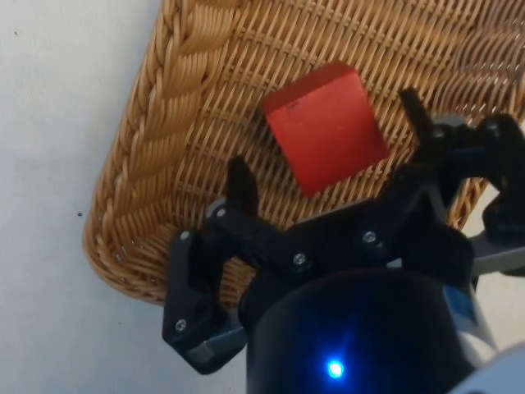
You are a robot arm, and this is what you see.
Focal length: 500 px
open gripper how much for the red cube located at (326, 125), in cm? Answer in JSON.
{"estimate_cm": 5.0}

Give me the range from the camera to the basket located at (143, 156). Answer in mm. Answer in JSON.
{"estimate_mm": 268}

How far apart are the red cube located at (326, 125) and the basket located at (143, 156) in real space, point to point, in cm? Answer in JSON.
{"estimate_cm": 9.9}

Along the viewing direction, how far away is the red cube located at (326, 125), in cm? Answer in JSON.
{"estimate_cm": 25.5}

